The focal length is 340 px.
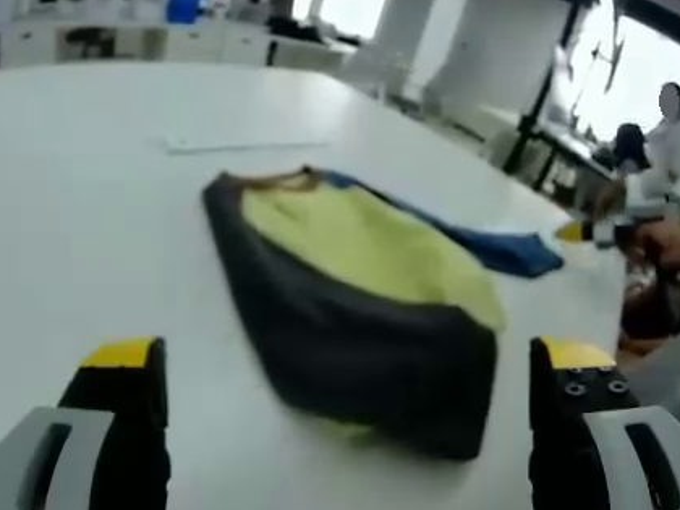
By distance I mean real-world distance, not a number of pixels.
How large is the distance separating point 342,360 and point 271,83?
2.848 feet

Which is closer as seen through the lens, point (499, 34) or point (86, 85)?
point (86, 85)

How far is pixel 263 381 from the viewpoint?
221mm

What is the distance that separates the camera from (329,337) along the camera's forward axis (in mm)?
235

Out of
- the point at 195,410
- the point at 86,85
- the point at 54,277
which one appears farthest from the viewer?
the point at 86,85

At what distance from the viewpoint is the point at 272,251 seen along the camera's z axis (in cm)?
30.4

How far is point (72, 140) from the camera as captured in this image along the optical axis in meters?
0.363

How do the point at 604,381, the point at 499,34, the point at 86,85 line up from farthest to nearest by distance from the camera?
the point at 499,34
the point at 86,85
the point at 604,381

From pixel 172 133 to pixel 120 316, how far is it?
350 mm

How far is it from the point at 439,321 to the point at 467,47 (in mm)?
5217

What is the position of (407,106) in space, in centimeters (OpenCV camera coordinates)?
(77.3, -168.2, 362.5)

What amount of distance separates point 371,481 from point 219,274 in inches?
7.95

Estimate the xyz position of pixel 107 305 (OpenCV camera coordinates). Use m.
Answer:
(-0.175, 0.045, 0.218)

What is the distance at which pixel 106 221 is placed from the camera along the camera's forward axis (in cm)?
28.1

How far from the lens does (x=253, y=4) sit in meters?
3.617

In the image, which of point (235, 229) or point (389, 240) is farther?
point (389, 240)

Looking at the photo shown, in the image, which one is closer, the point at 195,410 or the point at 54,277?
the point at 195,410

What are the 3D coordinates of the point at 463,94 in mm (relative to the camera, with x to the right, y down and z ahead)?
(1813, -2272, 4379)

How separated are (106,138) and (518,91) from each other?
4.869 m

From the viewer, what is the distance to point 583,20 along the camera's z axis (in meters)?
2.871

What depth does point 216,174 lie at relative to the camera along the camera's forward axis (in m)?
0.409

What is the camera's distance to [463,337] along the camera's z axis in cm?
23.0

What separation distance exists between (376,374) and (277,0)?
495.2 cm
